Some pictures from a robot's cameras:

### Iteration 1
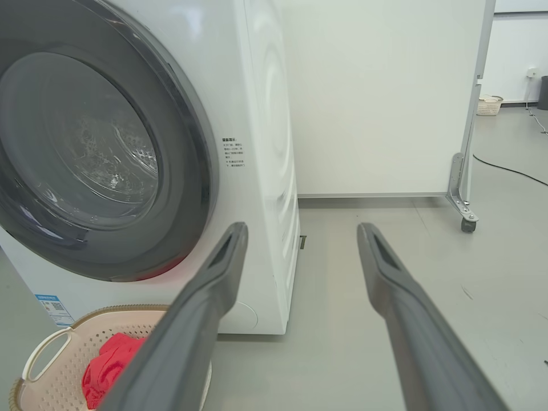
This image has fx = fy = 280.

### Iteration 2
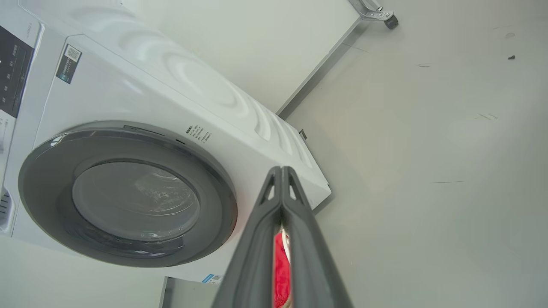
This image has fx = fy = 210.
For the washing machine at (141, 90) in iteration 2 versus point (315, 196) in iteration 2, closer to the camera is the washing machine at (141, 90) in iteration 2.
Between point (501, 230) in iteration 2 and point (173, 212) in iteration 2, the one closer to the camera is point (501, 230) in iteration 2.
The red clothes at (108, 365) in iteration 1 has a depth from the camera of 488 mm.
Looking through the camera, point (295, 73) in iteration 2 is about 1001 mm away.
